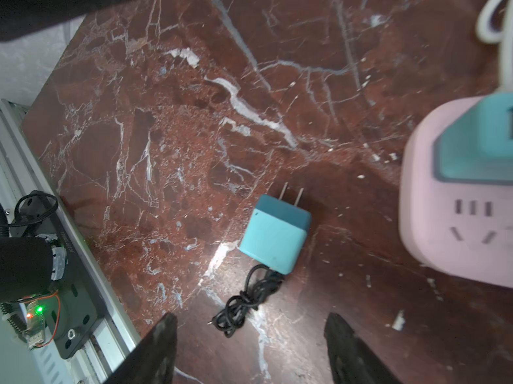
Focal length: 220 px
In the end effector's frame, what displacement reaches the teal plug at (279, 223)?
Right: 24 millimetres, up: 1 millimetre and forward: 72 millimetres.
